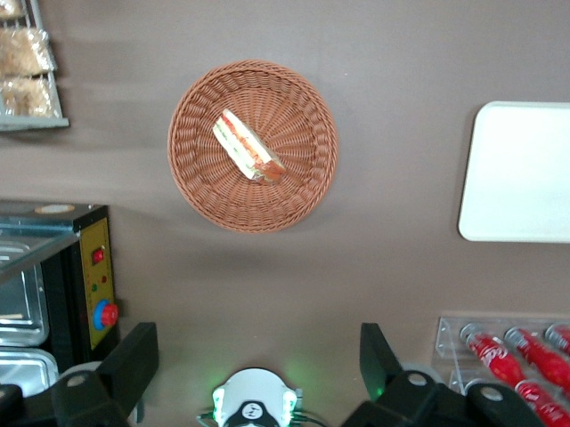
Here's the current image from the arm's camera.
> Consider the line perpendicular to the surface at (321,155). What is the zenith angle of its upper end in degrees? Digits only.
56
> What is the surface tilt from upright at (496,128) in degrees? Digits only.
90
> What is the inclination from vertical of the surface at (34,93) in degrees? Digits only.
82
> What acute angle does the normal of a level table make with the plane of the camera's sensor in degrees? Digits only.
76
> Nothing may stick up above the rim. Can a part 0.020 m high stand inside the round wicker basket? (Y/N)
Y
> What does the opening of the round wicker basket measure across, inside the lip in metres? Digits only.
0.275
